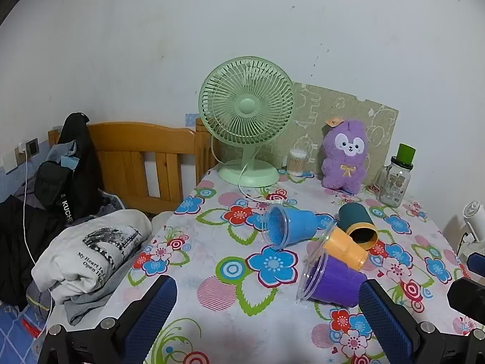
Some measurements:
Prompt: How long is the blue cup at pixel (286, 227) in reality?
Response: 0.096 m

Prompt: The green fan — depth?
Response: 0.410 m

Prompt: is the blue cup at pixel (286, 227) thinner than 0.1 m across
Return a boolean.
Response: true

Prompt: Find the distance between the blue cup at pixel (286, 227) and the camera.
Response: 0.343 m

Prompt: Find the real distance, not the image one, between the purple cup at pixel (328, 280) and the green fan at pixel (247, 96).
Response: 0.379 m

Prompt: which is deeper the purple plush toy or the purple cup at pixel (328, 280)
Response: the purple plush toy

